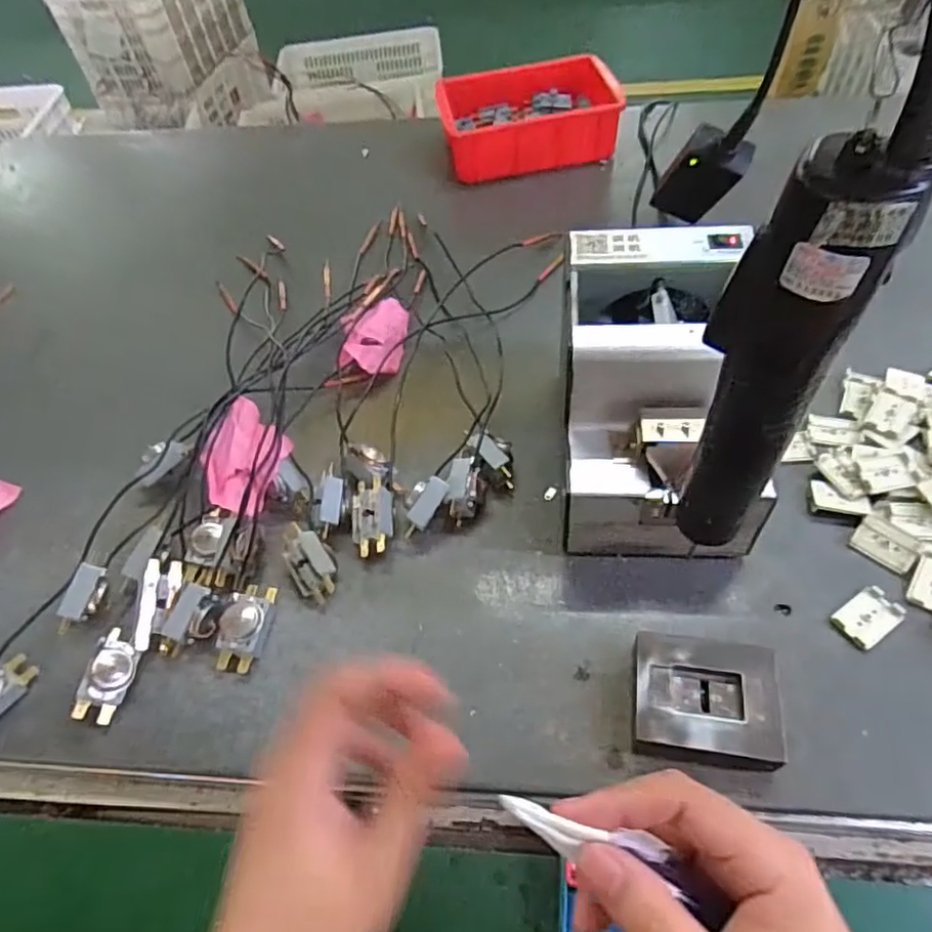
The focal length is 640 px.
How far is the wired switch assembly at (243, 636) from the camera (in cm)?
43.3
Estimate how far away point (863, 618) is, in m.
0.41
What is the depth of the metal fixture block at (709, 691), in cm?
38.3
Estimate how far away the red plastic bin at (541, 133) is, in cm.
75.0
